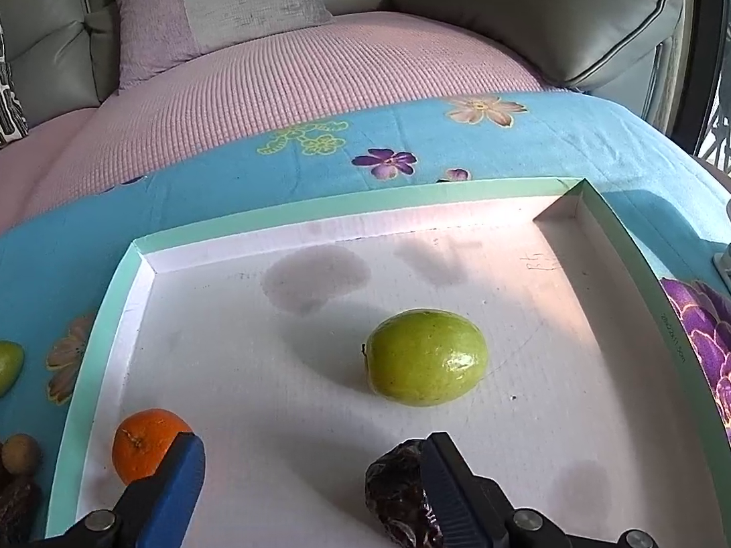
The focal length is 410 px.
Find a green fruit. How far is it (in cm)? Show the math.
Position in the image: (425, 355)
Edges: (425, 309), (425, 405)
Size in the image = 405 - 309 = 96 px
True size ~ 3.7 cm
Distance from the camera = focal length * true size / size in the image = 410 * 3.7 / 96 = 15.8 cm
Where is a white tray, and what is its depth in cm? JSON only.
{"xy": [238, 322], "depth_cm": 22.1}
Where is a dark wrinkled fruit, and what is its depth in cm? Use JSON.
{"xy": [395, 498], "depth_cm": 12.6}
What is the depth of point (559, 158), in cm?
25.8
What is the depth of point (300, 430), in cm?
17.8
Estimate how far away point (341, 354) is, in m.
0.196
